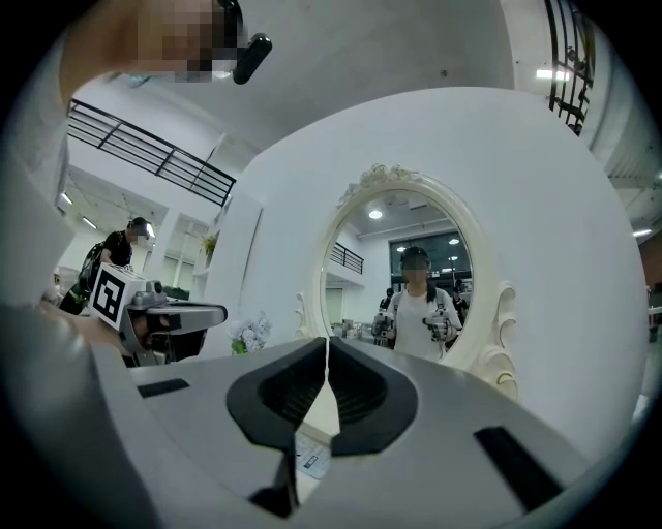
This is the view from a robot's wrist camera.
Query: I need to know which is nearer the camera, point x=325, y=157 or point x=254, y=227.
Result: Point x=325, y=157 is nearer the lens.
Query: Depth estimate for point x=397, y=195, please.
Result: Approximately 476 millimeters.
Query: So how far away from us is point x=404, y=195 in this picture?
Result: Around 458 millimeters.
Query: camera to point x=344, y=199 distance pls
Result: I'd estimate 551 millimeters.
